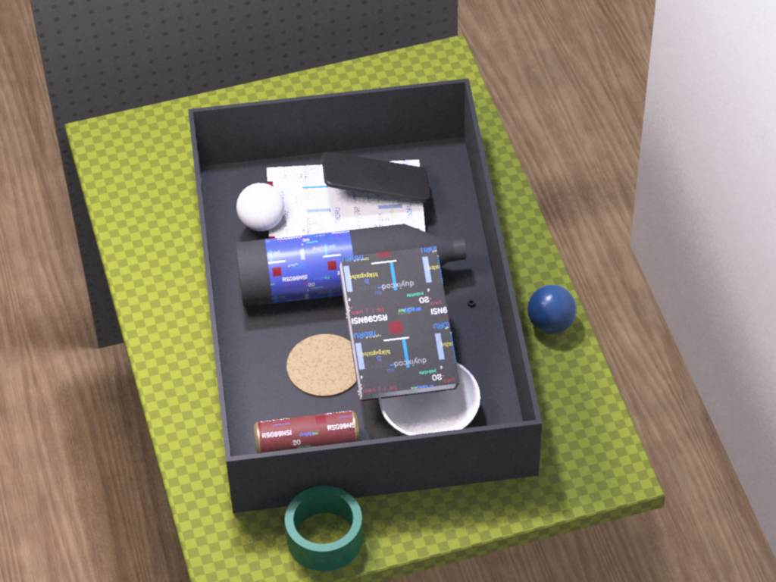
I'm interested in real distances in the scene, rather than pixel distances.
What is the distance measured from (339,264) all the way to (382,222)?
17.4 centimetres

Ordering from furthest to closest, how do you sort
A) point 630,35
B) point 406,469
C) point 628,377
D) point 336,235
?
point 630,35 > point 628,377 > point 336,235 > point 406,469

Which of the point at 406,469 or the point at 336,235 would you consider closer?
the point at 406,469

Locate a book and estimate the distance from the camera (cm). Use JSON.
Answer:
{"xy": [398, 323], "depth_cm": 299.5}

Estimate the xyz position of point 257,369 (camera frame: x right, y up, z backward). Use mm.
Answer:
(-176, -106, -3080)

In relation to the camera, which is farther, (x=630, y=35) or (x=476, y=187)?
(x=630, y=35)

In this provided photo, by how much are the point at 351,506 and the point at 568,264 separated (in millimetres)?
1206

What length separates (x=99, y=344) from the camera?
3.893 metres

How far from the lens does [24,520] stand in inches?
145.36

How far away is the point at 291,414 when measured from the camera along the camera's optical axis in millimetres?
3034

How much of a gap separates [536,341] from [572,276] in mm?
888

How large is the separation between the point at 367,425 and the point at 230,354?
8.69 inches

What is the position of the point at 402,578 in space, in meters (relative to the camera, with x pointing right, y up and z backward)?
(0.022, -0.455, -3.613)

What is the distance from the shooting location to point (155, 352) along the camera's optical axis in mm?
3104

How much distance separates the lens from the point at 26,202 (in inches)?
161.58

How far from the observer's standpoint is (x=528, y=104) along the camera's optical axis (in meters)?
4.230

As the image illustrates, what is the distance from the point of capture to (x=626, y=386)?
3833 millimetres

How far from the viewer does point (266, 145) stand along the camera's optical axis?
10.782 ft
